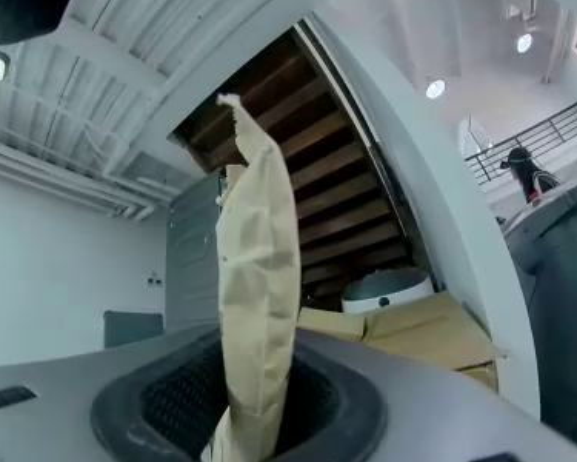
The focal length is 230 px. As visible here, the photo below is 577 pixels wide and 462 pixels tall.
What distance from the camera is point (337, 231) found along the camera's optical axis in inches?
85.86

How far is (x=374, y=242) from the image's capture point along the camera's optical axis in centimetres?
218.7

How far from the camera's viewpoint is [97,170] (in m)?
1.996

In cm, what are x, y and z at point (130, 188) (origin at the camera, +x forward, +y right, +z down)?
(207.3, -165.5, -42.9)

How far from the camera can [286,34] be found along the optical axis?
4.192 feet

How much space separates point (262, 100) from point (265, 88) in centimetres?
11.0

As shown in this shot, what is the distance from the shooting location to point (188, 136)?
1795 mm

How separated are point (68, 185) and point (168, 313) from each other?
1.816 metres

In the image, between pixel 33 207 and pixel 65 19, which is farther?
pixel 33 207

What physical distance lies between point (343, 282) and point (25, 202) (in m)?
3.483

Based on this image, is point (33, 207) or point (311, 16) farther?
point (33, 207)

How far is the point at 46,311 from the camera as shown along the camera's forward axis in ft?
4.628

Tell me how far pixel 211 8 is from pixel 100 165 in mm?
1967

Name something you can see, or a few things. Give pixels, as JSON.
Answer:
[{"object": "long tan paper packet", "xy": [262, 276]}]

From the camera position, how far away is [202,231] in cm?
109.7

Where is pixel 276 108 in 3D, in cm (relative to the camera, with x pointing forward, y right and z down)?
(161.3, -6.9, -91.2)

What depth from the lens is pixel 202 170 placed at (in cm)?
209.2

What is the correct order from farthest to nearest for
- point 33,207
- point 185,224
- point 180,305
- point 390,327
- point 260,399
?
point 33,207
point 185,224
point 180,305
point 390,327
point 260,399
